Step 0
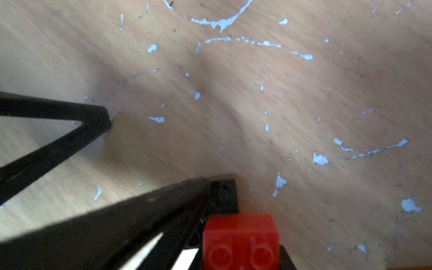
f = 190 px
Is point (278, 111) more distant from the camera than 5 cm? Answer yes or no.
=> Yes
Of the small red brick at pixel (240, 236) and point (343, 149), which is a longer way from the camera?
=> point (343, 149)
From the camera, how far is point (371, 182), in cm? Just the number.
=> 9.6
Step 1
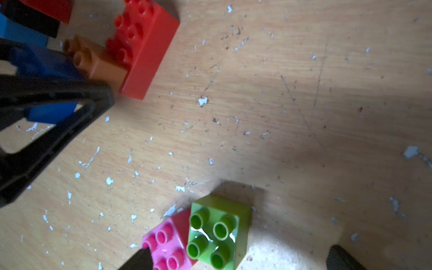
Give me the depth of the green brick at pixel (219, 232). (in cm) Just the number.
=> 10.1
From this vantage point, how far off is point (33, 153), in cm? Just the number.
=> 11.4
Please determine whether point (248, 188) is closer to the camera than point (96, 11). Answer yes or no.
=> Yes
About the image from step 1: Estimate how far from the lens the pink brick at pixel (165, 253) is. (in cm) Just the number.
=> 12.3
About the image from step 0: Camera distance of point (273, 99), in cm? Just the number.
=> 11.4
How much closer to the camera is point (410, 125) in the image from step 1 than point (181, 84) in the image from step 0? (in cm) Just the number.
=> 5.0
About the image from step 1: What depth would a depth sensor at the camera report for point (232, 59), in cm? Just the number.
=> 12.7
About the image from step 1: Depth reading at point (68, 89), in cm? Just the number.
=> 11.4
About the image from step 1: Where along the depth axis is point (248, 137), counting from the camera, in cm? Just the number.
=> 11.9
